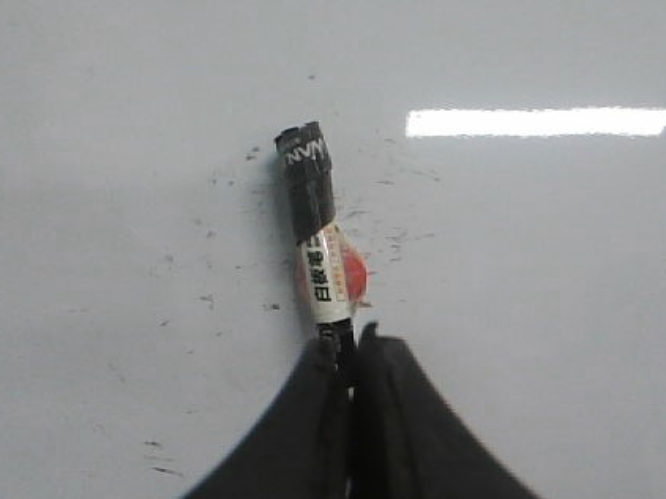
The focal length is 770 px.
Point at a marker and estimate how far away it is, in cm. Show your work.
Location: (332, 267)
Endpoints: (287, 130), (354, 343)
Size in pixels = sqrt((354 - 287)^2 + (343 - 130)^2) = 223 px
Physical size: about 9.0 cm
Depth = focal length * physical size / size in pixels = 770 * 9.0 / 223 = 31.1 cm
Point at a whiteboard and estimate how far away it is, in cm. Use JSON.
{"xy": [86, 54], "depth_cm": 33.0}
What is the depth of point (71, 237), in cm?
33.5
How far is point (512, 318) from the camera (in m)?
0.336
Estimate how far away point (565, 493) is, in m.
0.341
